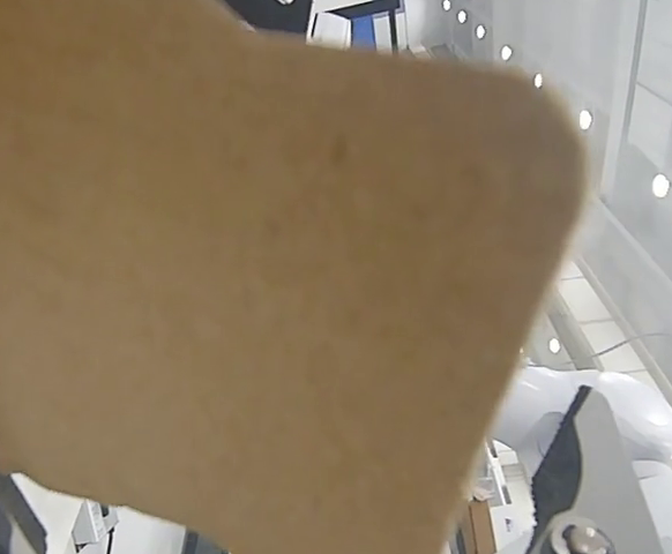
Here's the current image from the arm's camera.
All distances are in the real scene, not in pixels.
Calculate the distance from the spot at x=639, y=61 to the spot at x=656, y=142.

About 0.68 meters

For this image, determine the depth of the spot at x=671, y=339.

About 4.86 meters

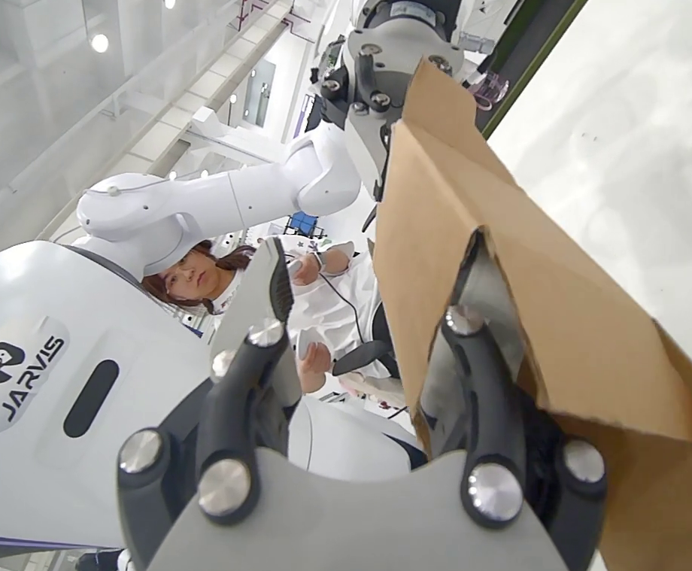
Calculate the distance from the spot at x=590, y=74 to the spot at x=254, y=387.

About 0.48 meters

For this image, determine the depth of the spot at x=156, y=97.

About 5.21 meters

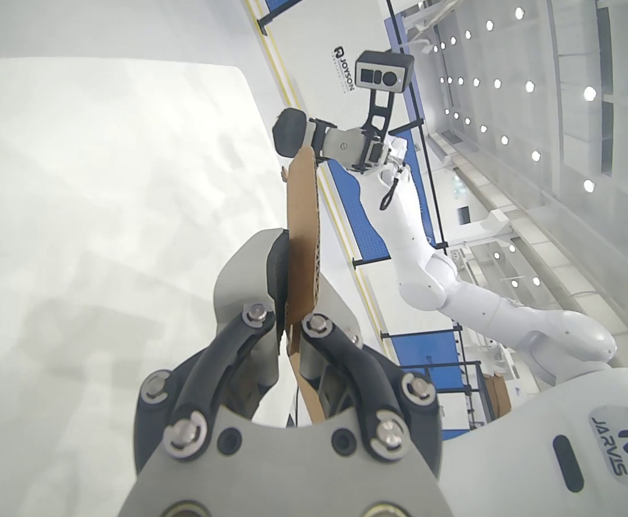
Calculate the distance from the spot at x=580, y=184 to the spot at x=64, y=324.

About 6.08 meters

For this image, determine the depth of the spot at x=171, y=85.

About 0.35 meters

